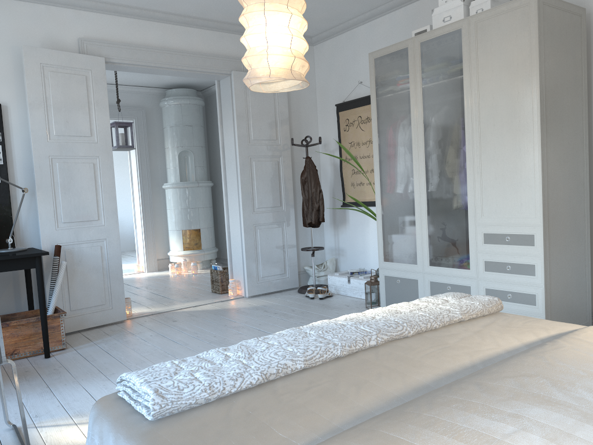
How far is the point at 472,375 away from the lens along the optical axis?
4.06ft

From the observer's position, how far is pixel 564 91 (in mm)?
3297

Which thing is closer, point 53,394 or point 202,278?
point 53,394

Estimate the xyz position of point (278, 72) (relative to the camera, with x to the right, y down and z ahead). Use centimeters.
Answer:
(-8, -75, 240)

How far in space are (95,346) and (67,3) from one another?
2.84m

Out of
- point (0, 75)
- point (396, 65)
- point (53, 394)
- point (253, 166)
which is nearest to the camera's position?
point (53, 394)

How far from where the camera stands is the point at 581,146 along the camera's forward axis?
345 cm

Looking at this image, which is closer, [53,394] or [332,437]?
[332,437]

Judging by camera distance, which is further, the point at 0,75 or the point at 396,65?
the point at 396,65

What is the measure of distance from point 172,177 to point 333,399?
6903 mm

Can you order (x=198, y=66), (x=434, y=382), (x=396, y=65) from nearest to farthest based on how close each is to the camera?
(x=434, y=382), (x=198, y=66), (x=396, y=65)

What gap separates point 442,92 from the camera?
623cm

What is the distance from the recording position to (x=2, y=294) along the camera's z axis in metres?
4.13

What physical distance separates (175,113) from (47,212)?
3.82 meters

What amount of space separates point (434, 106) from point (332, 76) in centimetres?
146

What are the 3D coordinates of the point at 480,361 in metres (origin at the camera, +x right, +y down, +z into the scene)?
(0.52, 0.37, 1.47)

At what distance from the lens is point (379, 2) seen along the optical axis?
15.9ft

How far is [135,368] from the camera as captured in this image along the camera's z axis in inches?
130

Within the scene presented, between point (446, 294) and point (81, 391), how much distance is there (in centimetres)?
213

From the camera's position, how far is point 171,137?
7688 mm

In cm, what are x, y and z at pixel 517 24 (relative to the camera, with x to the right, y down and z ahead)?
(137, -129, 319)

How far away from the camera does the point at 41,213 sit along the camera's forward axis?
4127mm

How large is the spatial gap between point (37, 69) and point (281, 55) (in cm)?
268
